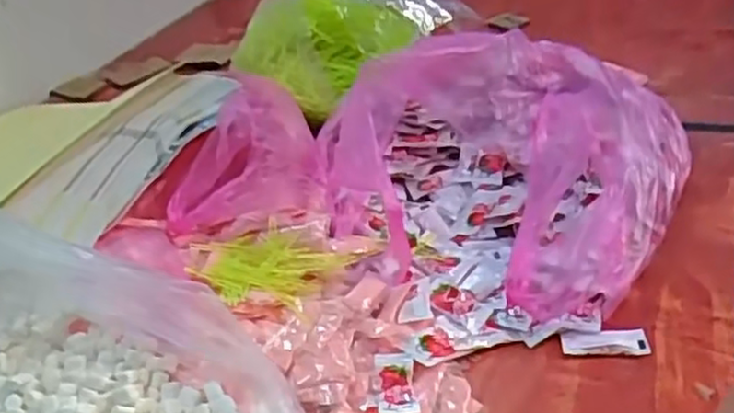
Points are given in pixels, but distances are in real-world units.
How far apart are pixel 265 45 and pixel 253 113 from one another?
194 mm

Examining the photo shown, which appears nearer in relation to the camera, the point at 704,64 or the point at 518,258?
the point at 518,258

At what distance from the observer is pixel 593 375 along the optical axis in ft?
1.685

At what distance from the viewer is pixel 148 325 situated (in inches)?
20.35

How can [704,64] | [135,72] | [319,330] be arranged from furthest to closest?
1. [135,72]
2. [704,64]
3. [319,330]

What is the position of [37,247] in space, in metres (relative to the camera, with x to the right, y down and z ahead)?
(-0.232, 0.029, 0.510)

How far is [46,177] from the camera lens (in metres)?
0.663

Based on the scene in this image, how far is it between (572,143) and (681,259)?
0.440ft

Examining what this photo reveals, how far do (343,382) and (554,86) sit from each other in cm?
39.7

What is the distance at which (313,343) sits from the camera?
1.741 ft

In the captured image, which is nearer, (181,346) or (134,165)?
(181,346)

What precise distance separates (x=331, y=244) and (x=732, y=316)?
1.012 feet

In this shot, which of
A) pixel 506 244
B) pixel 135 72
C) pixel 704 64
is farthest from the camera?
pixel 135 72

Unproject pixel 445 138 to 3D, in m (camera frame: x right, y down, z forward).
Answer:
(0.077, -0.068, 0.741)

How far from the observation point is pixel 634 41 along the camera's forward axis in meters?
1.022

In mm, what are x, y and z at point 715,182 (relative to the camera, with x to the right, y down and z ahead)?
(321, -22, 696)

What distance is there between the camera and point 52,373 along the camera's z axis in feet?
1.668

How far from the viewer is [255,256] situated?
0.603m

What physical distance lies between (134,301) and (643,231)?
390 mm

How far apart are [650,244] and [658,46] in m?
0.507

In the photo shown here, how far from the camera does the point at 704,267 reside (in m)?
0.594

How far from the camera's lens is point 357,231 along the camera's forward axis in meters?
0.658

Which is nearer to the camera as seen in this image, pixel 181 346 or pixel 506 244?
pixel 181 346
